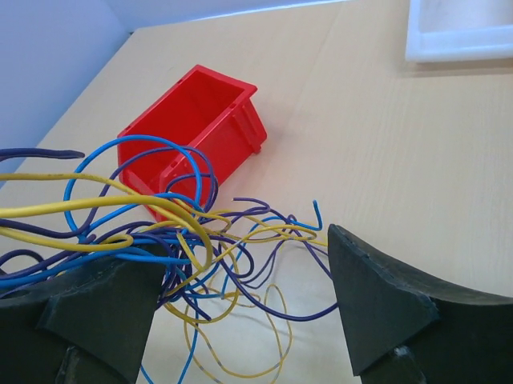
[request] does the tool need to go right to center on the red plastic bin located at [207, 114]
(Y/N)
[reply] N
